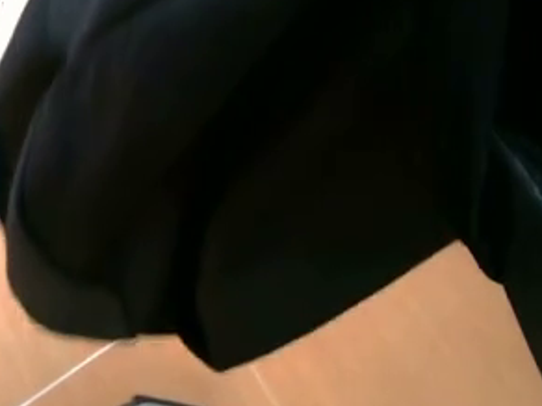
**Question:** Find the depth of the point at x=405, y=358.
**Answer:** 130.5 cm.

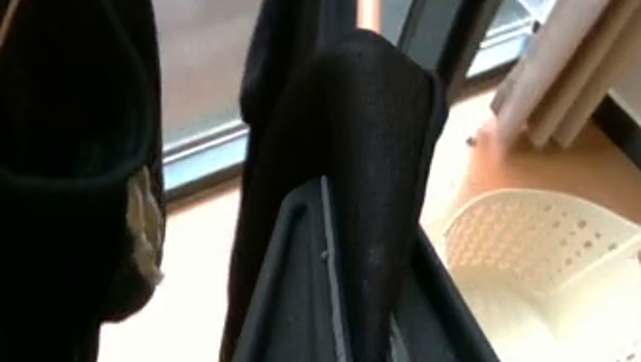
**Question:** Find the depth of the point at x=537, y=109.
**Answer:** 148.9 cm.

